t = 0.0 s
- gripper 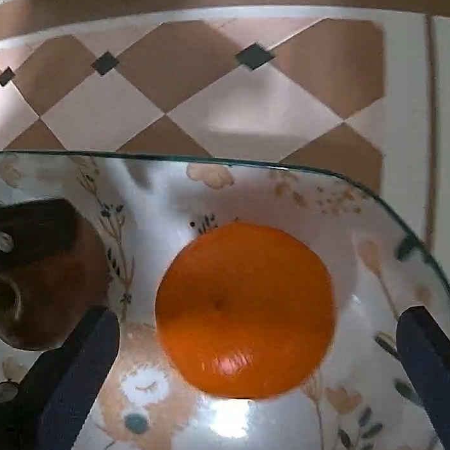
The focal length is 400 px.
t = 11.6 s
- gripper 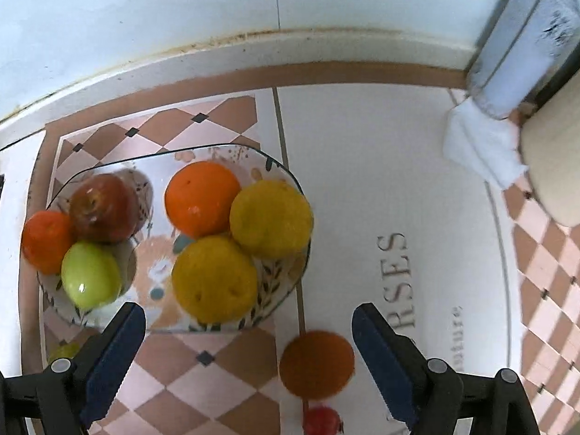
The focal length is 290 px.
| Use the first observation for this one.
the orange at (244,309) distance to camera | 4.4in |
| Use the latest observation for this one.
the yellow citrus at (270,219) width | 2.3in |
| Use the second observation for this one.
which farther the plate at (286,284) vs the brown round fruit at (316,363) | The plate |
